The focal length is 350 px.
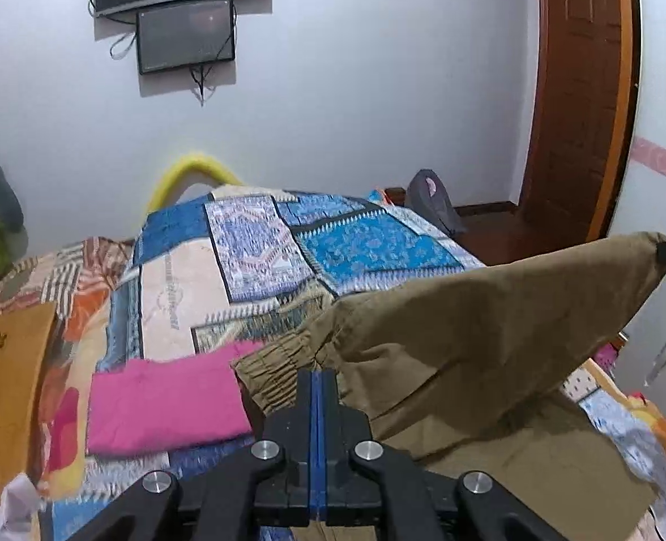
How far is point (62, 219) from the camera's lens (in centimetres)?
124.4

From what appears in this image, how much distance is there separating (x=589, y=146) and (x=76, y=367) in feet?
8.111

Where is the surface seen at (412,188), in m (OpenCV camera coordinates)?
(0.445, -0.466, 1.885)

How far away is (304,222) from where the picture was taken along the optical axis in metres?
0.780

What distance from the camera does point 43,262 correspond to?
790 mm

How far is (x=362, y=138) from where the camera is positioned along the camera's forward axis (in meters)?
1.701

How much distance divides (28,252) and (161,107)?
37.99 inches

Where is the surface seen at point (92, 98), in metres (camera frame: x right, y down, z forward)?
(-1.003, -0.755, 1.075)

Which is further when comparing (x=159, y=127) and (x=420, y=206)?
(x=420, y=206)

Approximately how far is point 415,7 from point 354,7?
0.359 m

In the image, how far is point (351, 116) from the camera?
1614 millimetres

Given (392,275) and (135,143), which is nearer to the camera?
(392,275)

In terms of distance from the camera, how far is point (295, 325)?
1.655 ft

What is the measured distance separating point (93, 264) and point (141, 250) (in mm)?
252

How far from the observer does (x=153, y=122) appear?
1.259 metres

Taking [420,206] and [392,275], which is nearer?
[392,275]

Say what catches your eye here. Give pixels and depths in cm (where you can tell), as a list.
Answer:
- bed (609, 409)
- khaki pants (475, 336)
- folded pink cloth (163, 404): 36.8 cm
- blue patchwork quilt (316, 246): 71.4 cm
- elastic waistband (277, 370)

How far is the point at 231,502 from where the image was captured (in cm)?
5.8
